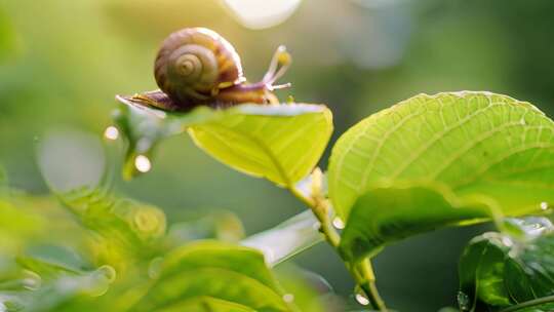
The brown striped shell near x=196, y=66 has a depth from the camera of 37.1 cm.
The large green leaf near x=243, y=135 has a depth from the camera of 34.7 cm.
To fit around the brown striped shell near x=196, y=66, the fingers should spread 2.6 cm.
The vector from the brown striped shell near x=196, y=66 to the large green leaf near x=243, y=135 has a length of 3.5 cm.
